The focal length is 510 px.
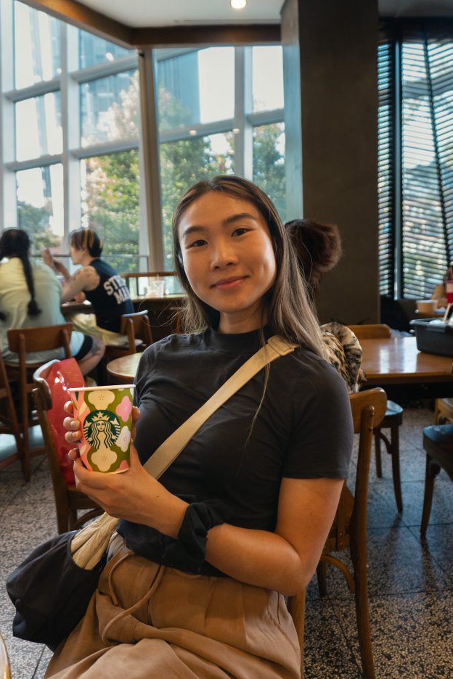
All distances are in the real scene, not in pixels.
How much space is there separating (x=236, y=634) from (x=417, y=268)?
525 centimetres

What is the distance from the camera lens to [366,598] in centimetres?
170

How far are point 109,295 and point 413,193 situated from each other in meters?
3.36

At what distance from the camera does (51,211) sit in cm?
819

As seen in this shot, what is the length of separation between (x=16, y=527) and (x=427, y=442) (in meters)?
2.12

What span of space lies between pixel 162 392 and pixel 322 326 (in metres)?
1.11

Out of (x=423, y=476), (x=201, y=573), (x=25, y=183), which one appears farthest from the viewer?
(x=25, y=183)

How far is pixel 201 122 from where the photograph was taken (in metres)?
6.81

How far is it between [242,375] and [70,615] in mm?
544

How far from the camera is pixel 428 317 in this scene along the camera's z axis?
438 centimetres

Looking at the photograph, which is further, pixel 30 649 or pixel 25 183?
pixel 25 183

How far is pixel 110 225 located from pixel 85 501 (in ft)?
20.6

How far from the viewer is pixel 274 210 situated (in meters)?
1.11

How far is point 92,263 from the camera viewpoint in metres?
4.30

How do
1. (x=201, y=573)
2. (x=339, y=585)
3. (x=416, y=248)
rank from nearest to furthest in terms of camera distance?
(x=201, y=573), (x=339, y=585), (x=416, y=248)

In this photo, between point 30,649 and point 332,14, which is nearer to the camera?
point 30,649

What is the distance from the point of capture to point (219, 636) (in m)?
0.84

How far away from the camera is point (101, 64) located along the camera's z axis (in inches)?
289

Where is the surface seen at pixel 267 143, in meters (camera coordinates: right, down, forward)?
(0.53, -2.51, 6.59)

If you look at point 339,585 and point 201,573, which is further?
point 339,585

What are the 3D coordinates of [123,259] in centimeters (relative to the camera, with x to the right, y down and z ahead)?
(-129, -100, 640)

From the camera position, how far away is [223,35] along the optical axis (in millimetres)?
5574

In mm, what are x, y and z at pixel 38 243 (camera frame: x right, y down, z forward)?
(-3033, -1555, 8258)
